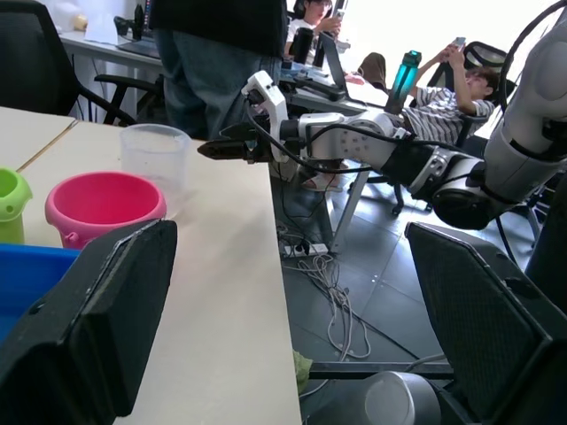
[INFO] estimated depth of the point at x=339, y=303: 137 cm
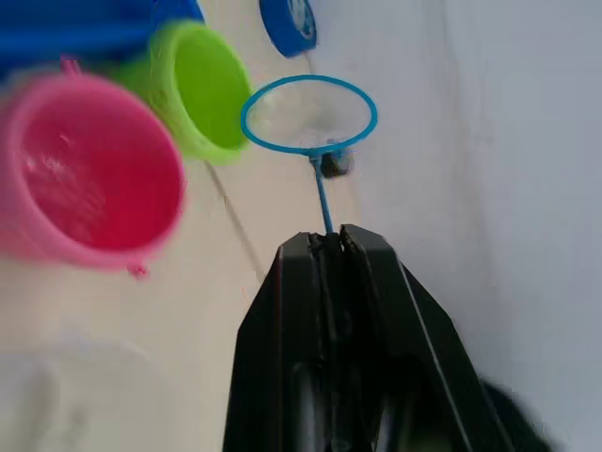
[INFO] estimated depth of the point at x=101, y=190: 24 cm
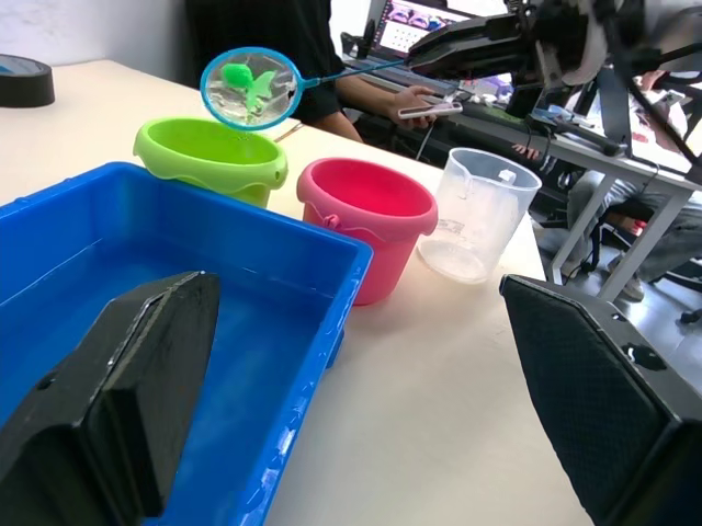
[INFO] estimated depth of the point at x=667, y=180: 106 cm
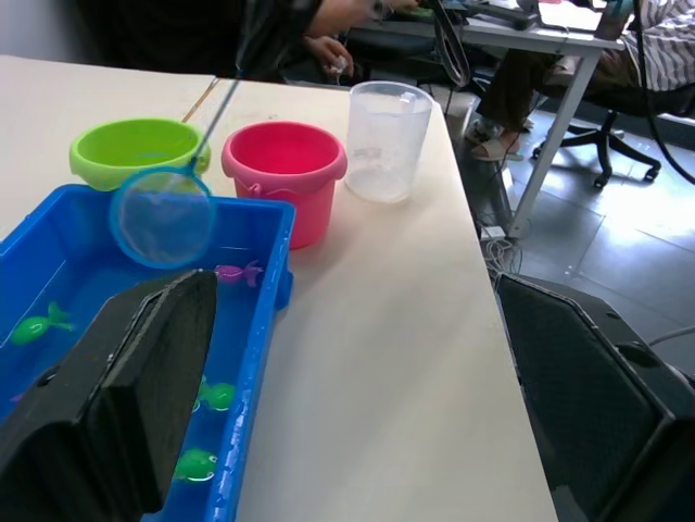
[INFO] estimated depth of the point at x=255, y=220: 34 cm
